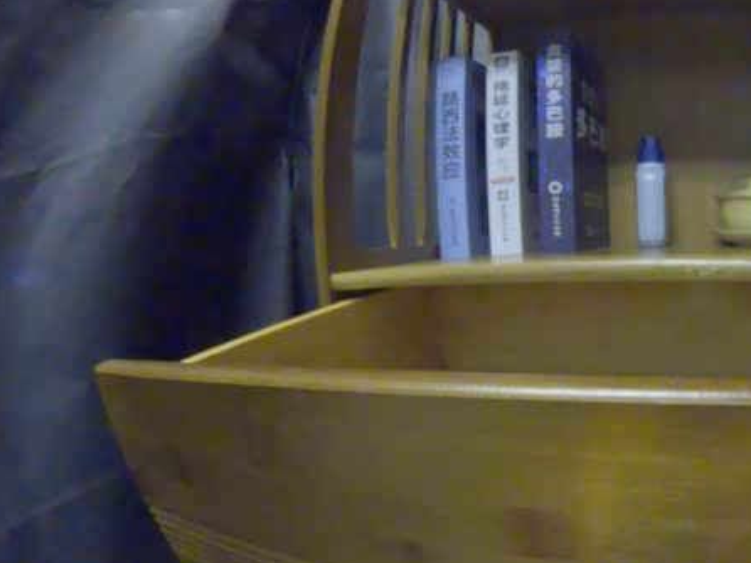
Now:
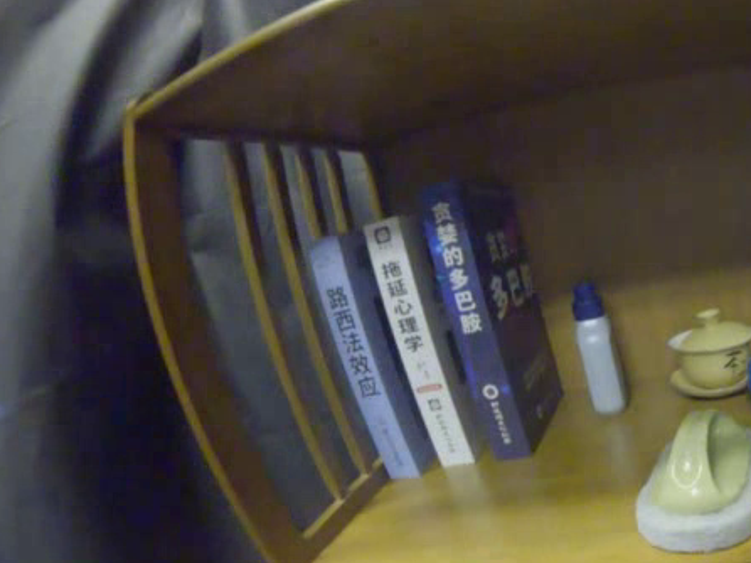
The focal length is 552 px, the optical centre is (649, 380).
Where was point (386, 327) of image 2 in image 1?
[482, 128]
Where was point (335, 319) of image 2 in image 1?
[443, 114]
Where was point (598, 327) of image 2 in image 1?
[656, 169]
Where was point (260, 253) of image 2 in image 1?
[406, 50]
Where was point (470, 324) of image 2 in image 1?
[554, 131]
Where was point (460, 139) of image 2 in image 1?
[572, 32]
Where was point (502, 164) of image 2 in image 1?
[602, 54]
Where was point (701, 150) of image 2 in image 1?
out of view
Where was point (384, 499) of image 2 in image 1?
[433, 263]
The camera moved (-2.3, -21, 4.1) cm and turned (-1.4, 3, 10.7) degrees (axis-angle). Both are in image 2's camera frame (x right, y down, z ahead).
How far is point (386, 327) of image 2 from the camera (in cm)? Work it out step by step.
Same point in image 1: (482, 128)
Lens distortion: too large to triangulate
Depth ~ 43.5 cm
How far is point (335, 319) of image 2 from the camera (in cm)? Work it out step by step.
Same point in image 1: (443, 114)
Lens distortion: too large to triangulate
Depth ~ 40.8 cm
